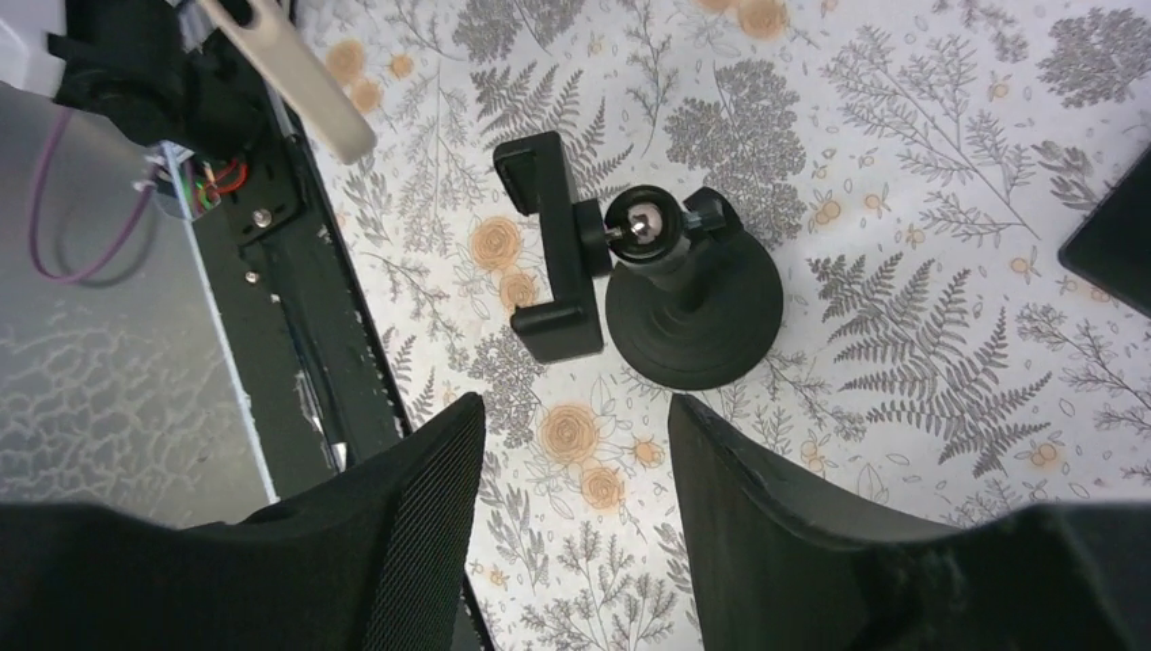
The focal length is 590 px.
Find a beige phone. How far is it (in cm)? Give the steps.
Pixel: (265, 40)
Opposite edges: (273, 86), (311, 51)
Size in the image = √((311 - 273)² + (86 - 51)²) = 52 px
Physical size ≈ 1.2 cm
Depth = focal length · physical size / size in the image = 590 · 1.2 / 52 = 13.6 cm
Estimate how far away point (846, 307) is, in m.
0.361
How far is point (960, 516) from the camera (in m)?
0.333
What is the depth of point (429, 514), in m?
0.096
